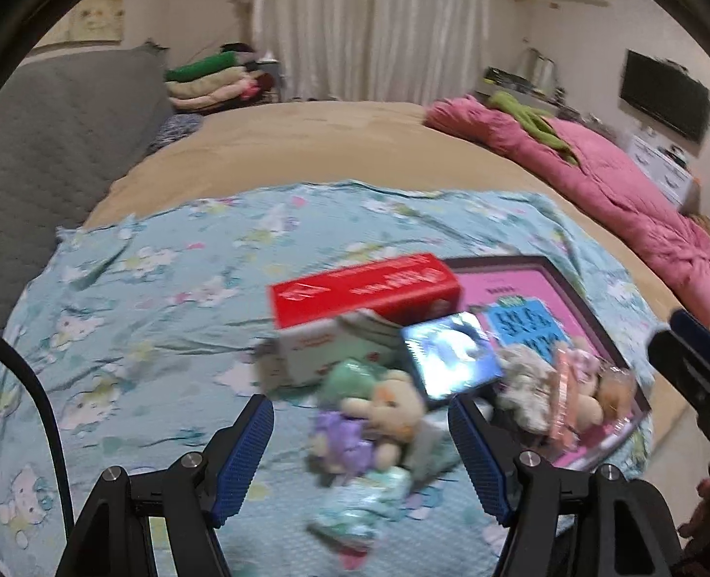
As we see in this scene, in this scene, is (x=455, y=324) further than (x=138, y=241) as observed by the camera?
No

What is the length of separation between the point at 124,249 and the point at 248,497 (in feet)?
1.599

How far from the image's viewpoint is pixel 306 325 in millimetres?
239

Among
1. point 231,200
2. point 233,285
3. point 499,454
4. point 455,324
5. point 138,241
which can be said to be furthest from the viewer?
point 231,200

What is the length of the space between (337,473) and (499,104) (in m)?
1.239

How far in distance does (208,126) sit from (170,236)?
950 mm

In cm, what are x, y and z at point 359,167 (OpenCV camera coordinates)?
(1.0, -29.7, 69.2)

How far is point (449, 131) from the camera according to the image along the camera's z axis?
3.390 feet

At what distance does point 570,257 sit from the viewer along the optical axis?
47.4cm

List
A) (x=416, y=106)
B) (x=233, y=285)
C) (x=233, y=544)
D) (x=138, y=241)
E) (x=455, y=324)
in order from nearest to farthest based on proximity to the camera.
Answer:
(x=233, y=544) < (x=455, y=324) < (x=233, y=285) < (x=138, y=241) < (x=416, y=106)

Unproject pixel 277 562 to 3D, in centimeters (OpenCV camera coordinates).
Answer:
(-6.3, 20.7, 15.3)

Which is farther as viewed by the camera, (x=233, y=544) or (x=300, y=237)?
(x=300, y=237)

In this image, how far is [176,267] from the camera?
1.338ft

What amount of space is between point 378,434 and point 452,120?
1.156 m

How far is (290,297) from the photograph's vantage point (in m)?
0.261

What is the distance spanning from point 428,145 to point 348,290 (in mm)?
816

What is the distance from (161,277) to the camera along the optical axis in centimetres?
39.2

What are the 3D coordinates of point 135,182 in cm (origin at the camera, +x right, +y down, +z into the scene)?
(-63.0, -32.4, 66.1)

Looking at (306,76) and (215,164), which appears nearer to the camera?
(215,164)

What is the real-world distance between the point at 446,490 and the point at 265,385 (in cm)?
19.9

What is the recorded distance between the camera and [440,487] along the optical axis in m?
0.210

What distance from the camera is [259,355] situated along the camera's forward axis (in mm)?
309

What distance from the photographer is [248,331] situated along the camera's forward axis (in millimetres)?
328
